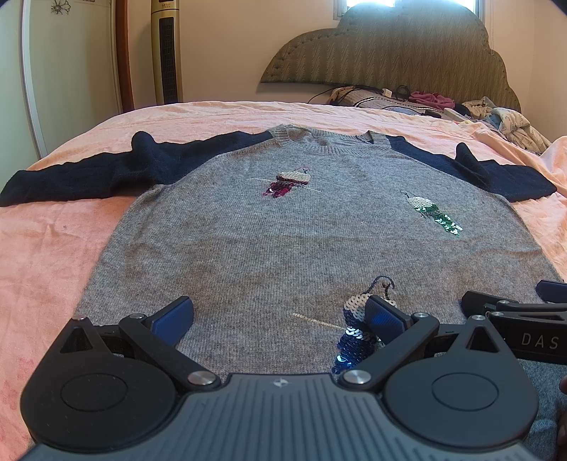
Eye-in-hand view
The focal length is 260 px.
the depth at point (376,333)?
~11.6 centimeters.

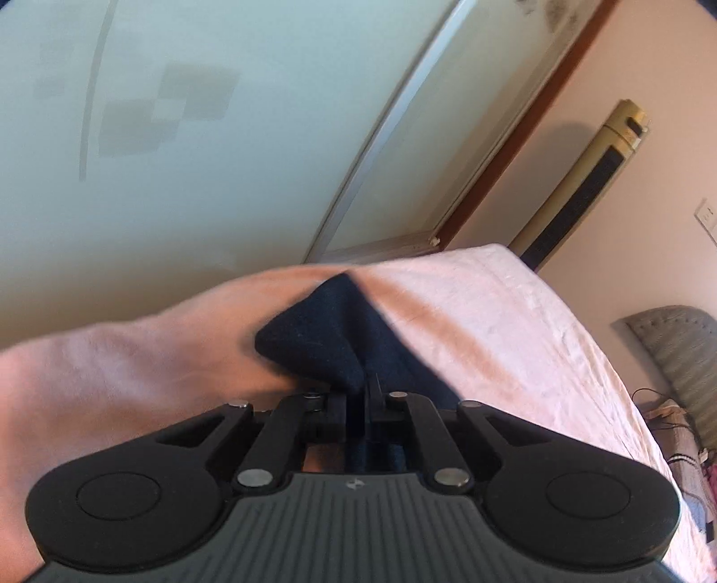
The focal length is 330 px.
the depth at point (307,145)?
~46.6 centimeters.

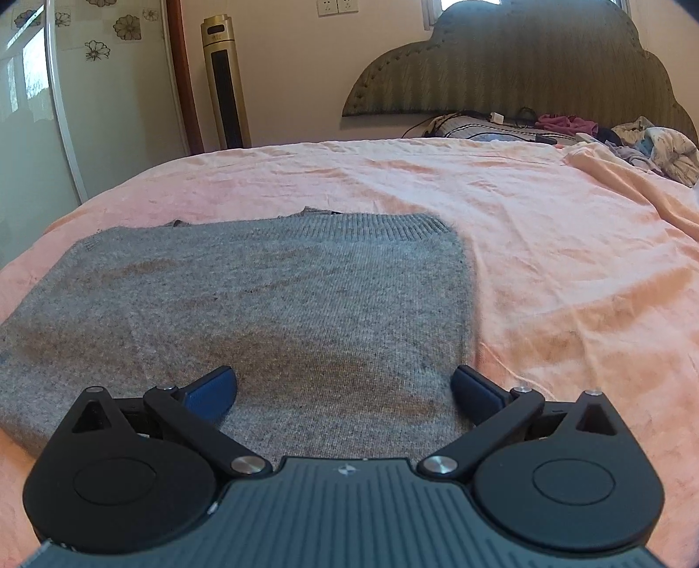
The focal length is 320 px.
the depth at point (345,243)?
~23.1 centimeters.

